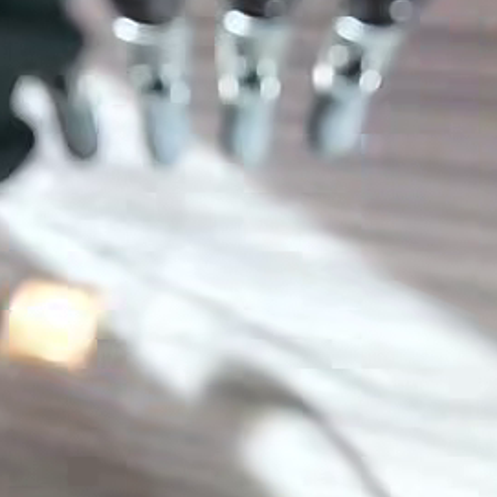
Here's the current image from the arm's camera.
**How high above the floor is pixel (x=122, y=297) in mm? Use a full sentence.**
Pixel (x=122, y=297) is 0 mm above the floor.

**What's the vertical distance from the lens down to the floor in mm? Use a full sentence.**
The lens's height over the floor is 556 mm.

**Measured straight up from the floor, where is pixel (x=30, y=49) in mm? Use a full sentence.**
Relative to the floor, the height of pixel (x=30, y=49) is 504 mm.

